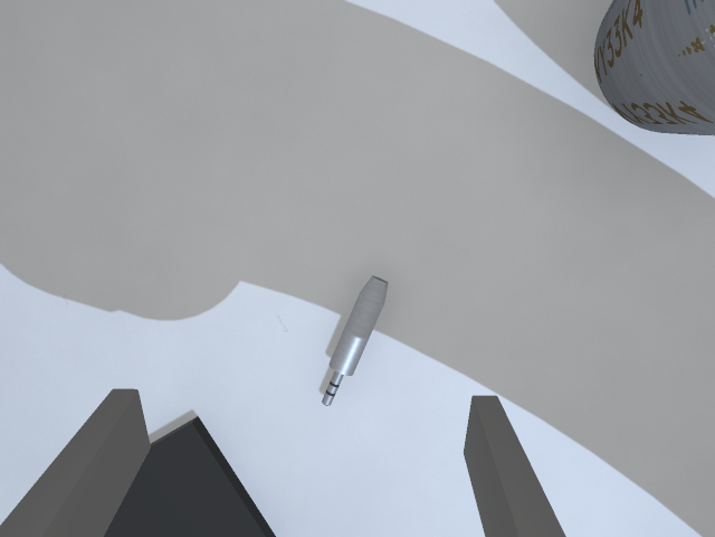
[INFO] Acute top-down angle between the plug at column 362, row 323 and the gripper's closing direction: 68 degrees
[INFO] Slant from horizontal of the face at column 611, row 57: 79 degrees
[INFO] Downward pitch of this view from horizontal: 83 degrees
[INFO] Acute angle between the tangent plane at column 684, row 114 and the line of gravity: 10 degrees
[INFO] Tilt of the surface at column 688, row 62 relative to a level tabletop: 81 degrees
